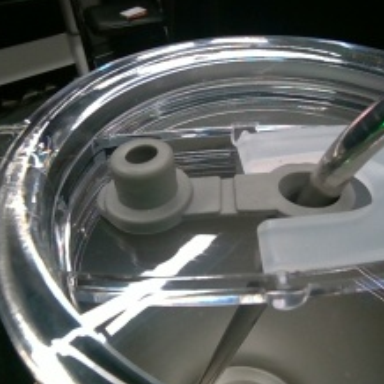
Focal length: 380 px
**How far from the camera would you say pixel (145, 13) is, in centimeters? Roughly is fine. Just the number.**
210

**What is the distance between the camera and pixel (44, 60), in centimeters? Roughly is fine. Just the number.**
195

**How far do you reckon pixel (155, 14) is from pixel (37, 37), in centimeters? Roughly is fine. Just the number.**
60

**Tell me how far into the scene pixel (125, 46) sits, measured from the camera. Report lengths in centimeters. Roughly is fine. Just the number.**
215

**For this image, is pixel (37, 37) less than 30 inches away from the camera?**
No.

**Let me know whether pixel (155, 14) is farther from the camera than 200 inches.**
No.

